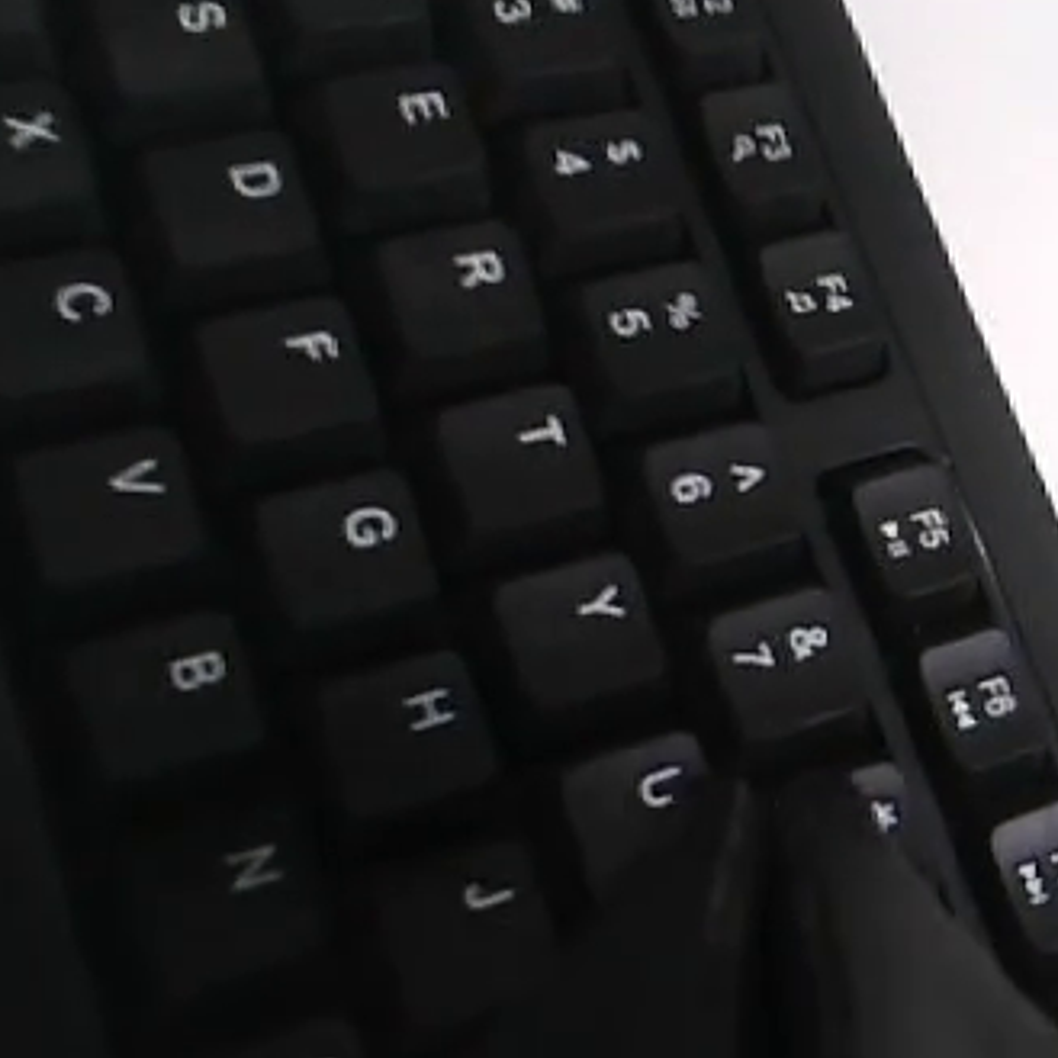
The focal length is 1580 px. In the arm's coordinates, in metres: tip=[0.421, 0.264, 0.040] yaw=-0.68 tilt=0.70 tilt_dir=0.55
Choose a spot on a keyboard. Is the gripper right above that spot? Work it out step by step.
Keyboard: at (368, 403)
Where the gripper would land: (662, 981)
Error right in the picture: about -0.032 m
Error up in the picture: about 0.055 m
Picture right, in the arm's axes = (cos(yaw), sin(yaw)) = (cos(-0.68), sin(-0.68)) = (0.778, -0.629)
Picture up, in the arm's axes = (-sin(yaw), cos(yaw)) = (0.629, 0.778)
Move = error right * picture right + error up * picture up = -0.032 * (0.778, -0.629) + 0.055 * (0.629, 0.778) = (0.010, 0.063) m
Target = tip + move = (0.421, 0.264) + (0.010, 0.063) = (0.431, 0.327) m
Length of the move = sqrt(0.010^2 + 0.063^2) = 0.064 m
Lined up (within 0.02 m)? 0.064 >= 0.02, so no
